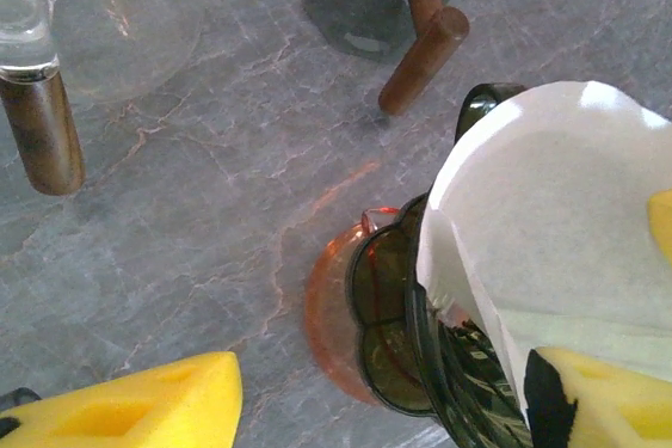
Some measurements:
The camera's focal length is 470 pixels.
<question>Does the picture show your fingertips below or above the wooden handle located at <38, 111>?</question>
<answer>below</answer>
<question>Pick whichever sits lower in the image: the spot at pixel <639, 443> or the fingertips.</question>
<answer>the spot at pixel <639, 443></answer>
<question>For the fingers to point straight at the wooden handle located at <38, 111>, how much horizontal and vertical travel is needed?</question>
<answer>left 13.2 centimeters, up 2.5 centimeters</answer>
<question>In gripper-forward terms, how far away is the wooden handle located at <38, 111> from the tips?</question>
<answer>10.3 centimeters</answer>
